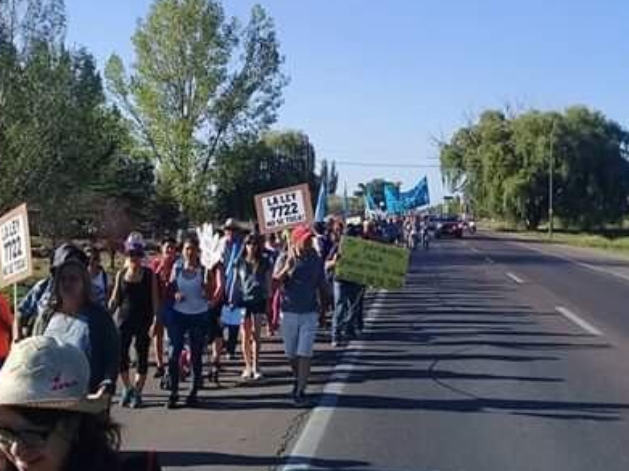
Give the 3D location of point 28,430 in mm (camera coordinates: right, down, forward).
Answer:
(-745, 506, 2649)

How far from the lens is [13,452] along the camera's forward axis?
265cm

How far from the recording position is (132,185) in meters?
49.3

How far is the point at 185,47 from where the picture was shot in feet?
154

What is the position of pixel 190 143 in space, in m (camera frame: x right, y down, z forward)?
(-5.74, -4.25, 46.91)

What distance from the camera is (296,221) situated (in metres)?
16.9

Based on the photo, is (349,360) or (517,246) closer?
(349,360)

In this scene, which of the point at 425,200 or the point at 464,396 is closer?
the point at 464,396

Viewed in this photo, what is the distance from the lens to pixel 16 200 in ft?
101

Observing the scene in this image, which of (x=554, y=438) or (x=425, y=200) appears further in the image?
(x=425, y=200)

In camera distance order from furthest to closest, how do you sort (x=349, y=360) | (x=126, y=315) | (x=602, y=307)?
(x=602, y=307) → (x=349, y=360) → (x=126, y=315)

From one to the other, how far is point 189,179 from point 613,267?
62.2ft

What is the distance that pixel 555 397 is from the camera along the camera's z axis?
11058 millimetres

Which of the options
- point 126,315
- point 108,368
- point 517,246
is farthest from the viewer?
point 517,246

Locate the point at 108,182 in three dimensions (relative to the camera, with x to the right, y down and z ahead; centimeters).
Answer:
(-837, -216, 4110)

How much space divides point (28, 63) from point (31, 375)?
29975 mm

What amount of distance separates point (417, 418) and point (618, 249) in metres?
55.1

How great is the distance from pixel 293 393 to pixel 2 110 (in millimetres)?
21818

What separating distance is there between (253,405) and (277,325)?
6545mm

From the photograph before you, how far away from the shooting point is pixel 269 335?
17.3 metres

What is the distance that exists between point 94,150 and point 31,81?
471 cm

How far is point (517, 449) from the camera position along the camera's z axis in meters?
8.49

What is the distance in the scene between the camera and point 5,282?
10.0 m
